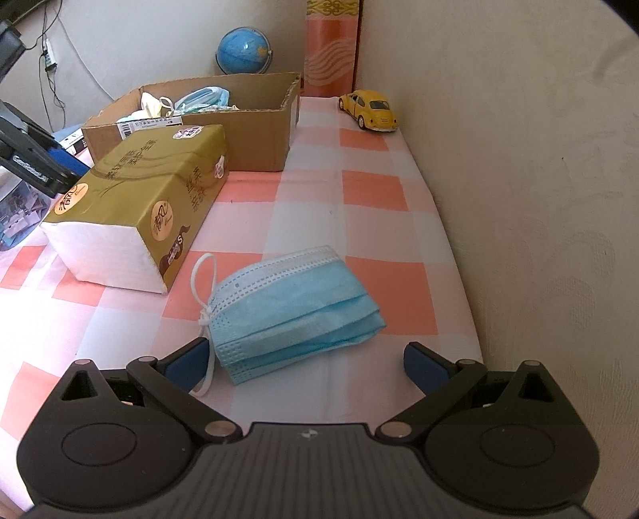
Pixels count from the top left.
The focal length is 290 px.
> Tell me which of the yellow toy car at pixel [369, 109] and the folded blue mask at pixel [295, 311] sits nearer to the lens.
Looks like the folded blue mask.
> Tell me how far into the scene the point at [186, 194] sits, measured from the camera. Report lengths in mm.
Its depth is about 180 mm.
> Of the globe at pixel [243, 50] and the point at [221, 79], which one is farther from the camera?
That's the globe at pixel [243, 50].
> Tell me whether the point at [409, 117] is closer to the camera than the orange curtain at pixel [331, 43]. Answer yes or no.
yes
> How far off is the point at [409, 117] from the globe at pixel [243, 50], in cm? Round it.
About 84 cm, straight-line.
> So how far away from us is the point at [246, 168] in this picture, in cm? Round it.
Looks like 26 cm.
